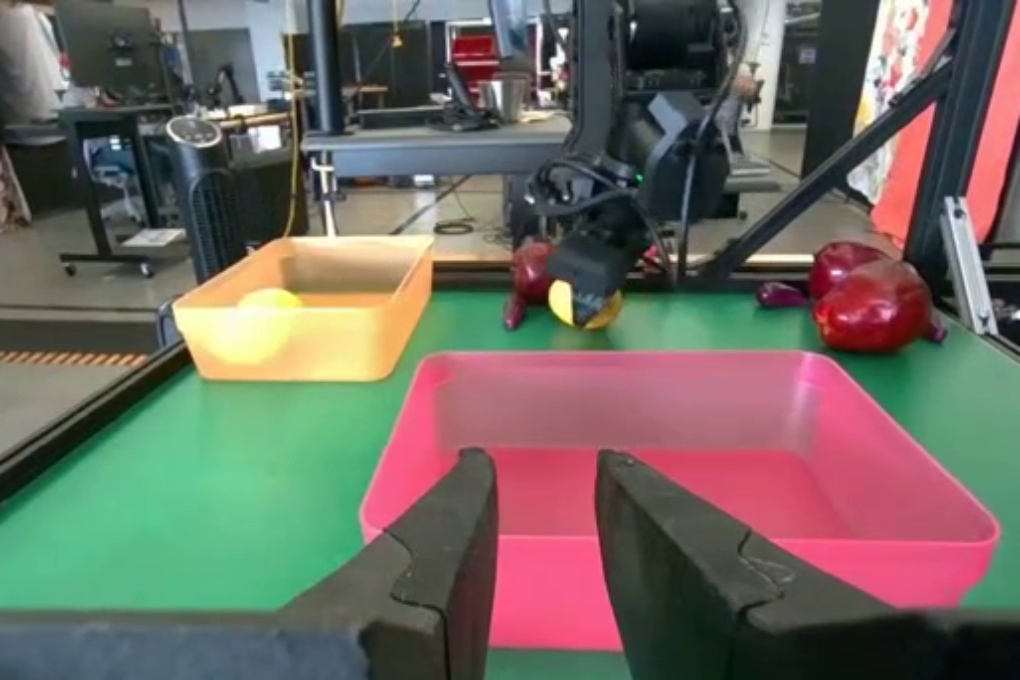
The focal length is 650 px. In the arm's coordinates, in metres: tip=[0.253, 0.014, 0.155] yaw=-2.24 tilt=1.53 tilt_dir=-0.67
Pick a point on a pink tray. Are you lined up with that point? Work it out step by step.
Pink tray: at (758, 426)
Where the gripper would land if lowered vertically: below the picture
Error right in the picture: about 0.162 m
Error up in the picture: about 0.280 m
Picture right, in the arm's axes = (cos(yaw), sin(yaw)) = (cos(-2.24), sin(-2.24)) = (-0.620, -0.784)
Picture up, in the arm's axes = (-sin(yaw), cos(yaw)) = (0.784, -0.620)
Move = error right * picture right + error up * picture up = 0.162 * (-0.620, -0.784) + 0.280 * (0.784, -0.620) = (0.119, -0.301) m
Goal = tip + move = (0.253, 0.014) + (0.119, -0.301) = (0.372, -0.287) m
Distance to move = sqrt(0.119^2 + (-0.301)^2) = 0.324 m
Lined up (within 0.02 m)? 0.324 >= 0.02, so no
